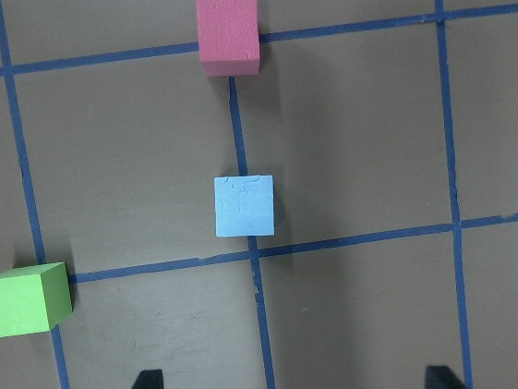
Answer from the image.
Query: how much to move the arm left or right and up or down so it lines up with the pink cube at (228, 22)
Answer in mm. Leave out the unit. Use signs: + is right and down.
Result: [-42, -225]
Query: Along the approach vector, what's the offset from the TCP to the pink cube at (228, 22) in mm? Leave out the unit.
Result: 280
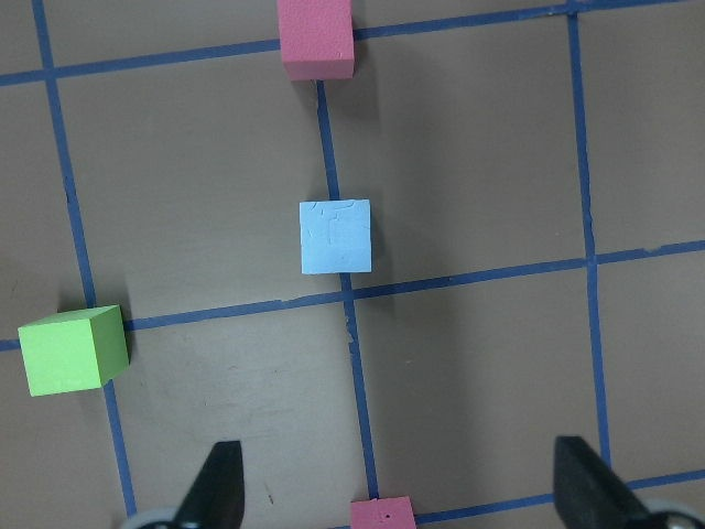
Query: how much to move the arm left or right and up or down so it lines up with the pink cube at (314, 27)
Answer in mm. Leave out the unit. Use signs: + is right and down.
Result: [-46, -223]
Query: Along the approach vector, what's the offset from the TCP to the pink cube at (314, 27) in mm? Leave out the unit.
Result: 274
